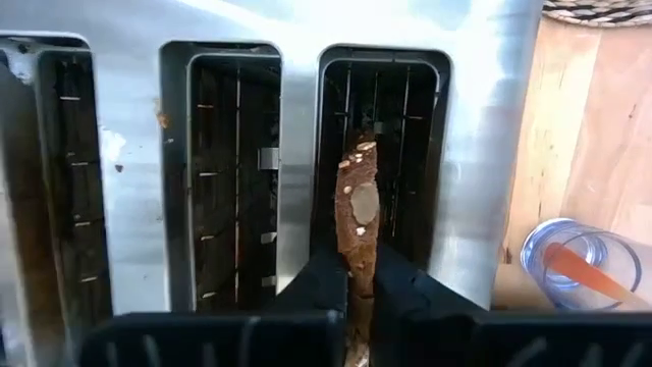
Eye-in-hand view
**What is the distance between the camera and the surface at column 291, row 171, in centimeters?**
~9.8 centimeters

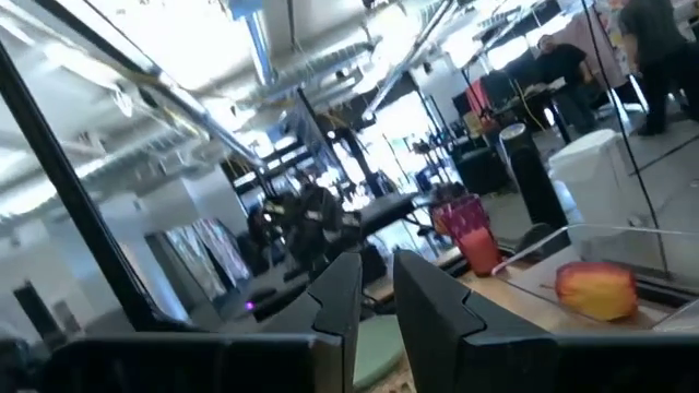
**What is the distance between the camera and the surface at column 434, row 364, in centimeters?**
~7.3 centimeters

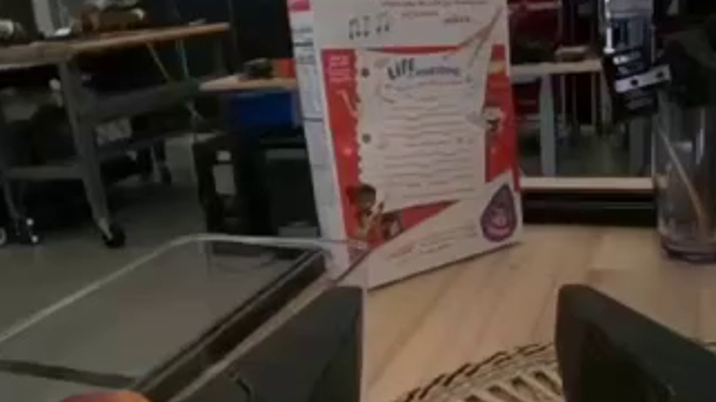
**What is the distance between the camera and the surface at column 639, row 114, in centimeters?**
~57.5 centimeters

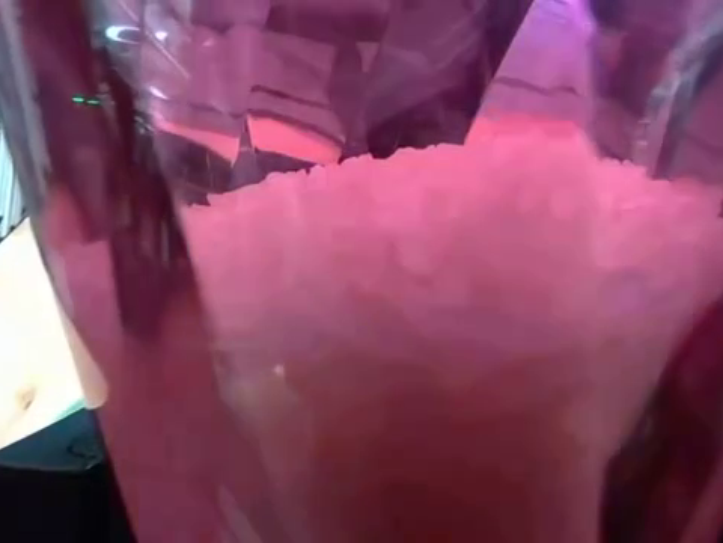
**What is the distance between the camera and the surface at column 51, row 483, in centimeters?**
~4.6 centimeters

